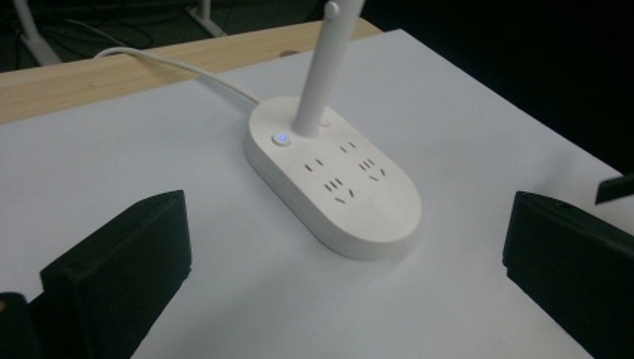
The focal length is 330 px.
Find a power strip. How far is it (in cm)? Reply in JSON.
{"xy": [346, 190], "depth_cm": 26.4}
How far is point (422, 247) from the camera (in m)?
0.287
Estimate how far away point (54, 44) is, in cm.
137.1
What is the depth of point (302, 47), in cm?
50.1
